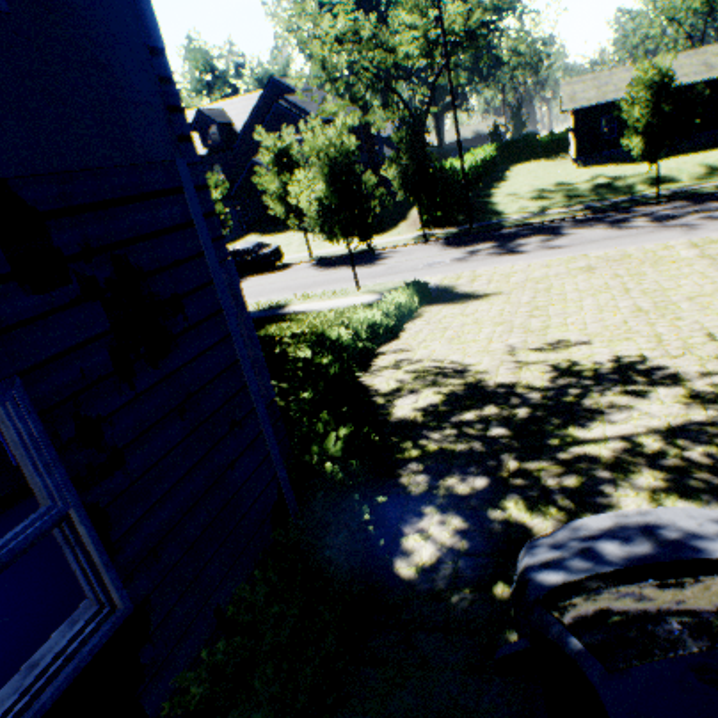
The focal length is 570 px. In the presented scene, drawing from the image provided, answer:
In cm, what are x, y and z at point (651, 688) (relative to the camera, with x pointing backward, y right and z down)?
(-211, 118, 132)

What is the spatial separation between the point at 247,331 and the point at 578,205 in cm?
2966

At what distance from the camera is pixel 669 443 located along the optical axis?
6.39 m

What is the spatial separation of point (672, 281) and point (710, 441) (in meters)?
9.33

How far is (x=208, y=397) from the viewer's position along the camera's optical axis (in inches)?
180

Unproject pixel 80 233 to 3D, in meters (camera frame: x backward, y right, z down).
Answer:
(-3.61, -1.65, -0.74)

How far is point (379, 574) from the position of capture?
5.47 m

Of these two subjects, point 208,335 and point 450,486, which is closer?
point 208,335

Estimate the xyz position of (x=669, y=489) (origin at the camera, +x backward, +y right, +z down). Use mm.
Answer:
(-5613, 3235, 1364)

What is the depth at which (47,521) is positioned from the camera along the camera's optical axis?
3.11 metres

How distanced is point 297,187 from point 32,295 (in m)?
18.0

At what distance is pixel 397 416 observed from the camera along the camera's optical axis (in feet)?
29.0

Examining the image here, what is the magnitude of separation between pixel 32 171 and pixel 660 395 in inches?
291

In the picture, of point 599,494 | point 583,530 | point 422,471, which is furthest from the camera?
point 422,471

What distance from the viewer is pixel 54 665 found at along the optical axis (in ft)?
10.2

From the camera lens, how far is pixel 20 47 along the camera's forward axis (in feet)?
11.2

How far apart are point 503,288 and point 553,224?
11730 mm

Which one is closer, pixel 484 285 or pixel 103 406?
pixel 103 406

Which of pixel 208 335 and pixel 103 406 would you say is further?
pixel 208 335

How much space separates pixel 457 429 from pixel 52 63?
606 centimetres

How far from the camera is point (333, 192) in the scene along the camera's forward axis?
20.4 meters

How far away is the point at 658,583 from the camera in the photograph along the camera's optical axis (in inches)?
123

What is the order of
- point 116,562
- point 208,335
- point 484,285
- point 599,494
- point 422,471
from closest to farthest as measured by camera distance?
point 116,562
point 208,335
point 599,494
point 422,471
point 484,285
